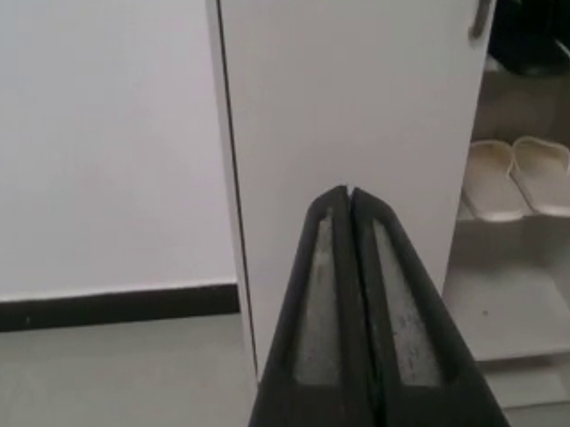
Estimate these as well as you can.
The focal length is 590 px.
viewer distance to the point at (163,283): 946 mm
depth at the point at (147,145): 798 mm
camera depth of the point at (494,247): 914 mm
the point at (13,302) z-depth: 934 mm
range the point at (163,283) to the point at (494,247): 528 mm
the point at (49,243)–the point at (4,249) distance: 66 mm
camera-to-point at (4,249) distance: 879 mm
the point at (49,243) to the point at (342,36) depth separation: 415 mm
